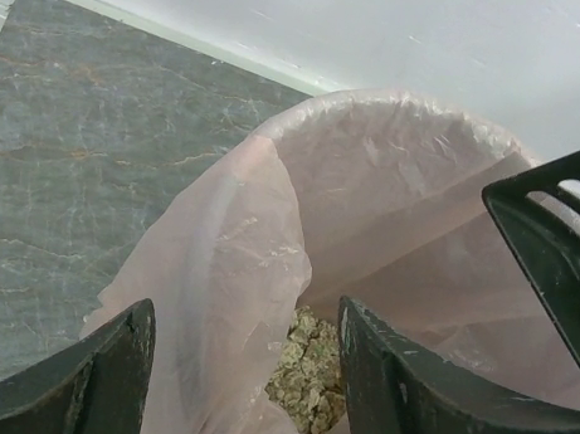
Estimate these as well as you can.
What is the lateral distance, with direction, from the gripper tips to the black slotted scoop at (569,278) (m)? No need to be exact. -> right: 0.12 m
Tool tip moves 0.01 m along its heading. Still short of the black slotted scoop at (569,278) afterwards? Reply YES or NO. -> YES
